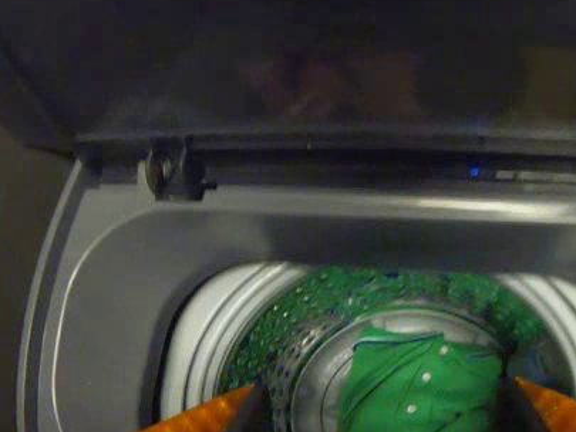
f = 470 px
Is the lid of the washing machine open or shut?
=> The lid of the washing machine is open.
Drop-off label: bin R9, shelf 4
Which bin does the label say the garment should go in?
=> The label says it should go in bin R9.
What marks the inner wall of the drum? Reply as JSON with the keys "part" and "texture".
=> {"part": "drum wall", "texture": "covered in small holes"}
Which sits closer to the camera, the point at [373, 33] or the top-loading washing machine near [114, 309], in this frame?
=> the point at [373, 33]
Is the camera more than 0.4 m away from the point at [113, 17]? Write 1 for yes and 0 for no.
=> 0
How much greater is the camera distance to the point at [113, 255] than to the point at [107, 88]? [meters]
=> about 0.037 m
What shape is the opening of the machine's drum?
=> Round
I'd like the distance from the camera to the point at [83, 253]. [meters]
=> about 0.241 m
